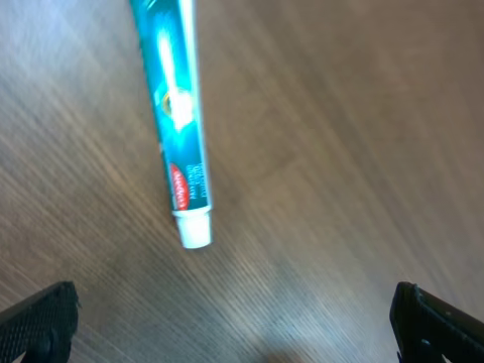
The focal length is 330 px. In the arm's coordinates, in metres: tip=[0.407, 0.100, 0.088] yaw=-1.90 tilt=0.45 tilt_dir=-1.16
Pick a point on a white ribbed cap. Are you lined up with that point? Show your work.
White ribbed cap: at (194, 225)
Going straight down, the gripper lands at: (180, 222)
Error right in the picture ~ 0.007 m
Error up in the picture ~ -0.002 m
Picture right, in the arm's axes = (cos(yaw), sin(yaw)) = (cos(-1.90), sin(-1.90)) = (-0.323, -0.946)
Picture up, in the arm's axes = (-sin(yaw), cos(yaw)) = (0.946, -0.323)
Move = error right * picture right + error up * picture up = 0.007 * (-0.323, -0.946) + (-0.002) * (0.946, -0.323) = (-0.004, -0.006) m
New position = tip + move = (0.407, 0.100) + (-0.004, -0.006) = (0.403, 0.094) m
Length of the move = sqrt((-0.004)**2 + (-0.006)**2) = 0.007 m
Lined up (within 0.02 m)? 0.007 < 0.02, so yes
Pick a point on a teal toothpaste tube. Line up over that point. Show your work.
Teal toothpaste tube: at (165, 16)
Going straight down, the gripper lands at: (180, 222)
Error right in the picture ~ -0.005 m
Error up in the picture ~ 0.103 m
Picture right, in the arm's axes = (cos(yaw), sin(yaw)) = (cos(-1.90), sin(-1.90)) = (-0.323, -0.946)
Picture up, in the arm's axes = (-sin(yaw), cos(yaw)) = (0.946, -0.323)
Move = error right * picture right + error up * picture up = -0.005 * (-0.323, -0.946) + 0.103 * (0.946, -0.323) = (0.099, -0.029) m
New position = tip + move = (0.407, 0.100) + (0.099, -0.029) = (0.506, 0.071) m
Length of the move = sqrt(0.099**2 + (-0.029)**2) = 0.103 m
Lined up before moving (within 0.02 m)? 0.103 >= 0.02, so no
